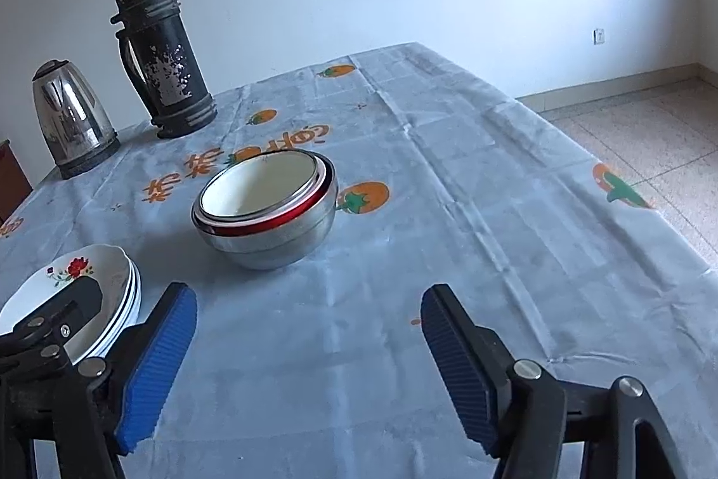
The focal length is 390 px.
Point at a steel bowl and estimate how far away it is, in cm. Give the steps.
Location: (272, 243)
Endpoints: (219, 250), (337, 191)
Span in the image = √((337 − 219)² + (250 − 191)²) = 132 px
True span ≈ 10.4 cm
Distance = focal length × true span ÷ span in the image = 390 × 10.4 ÷ 132 = 30.7 cm
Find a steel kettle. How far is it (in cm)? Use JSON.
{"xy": [78, 131], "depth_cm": 72.0}
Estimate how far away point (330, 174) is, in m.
0.319
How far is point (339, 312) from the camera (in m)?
0.270
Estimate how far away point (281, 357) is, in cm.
24.9
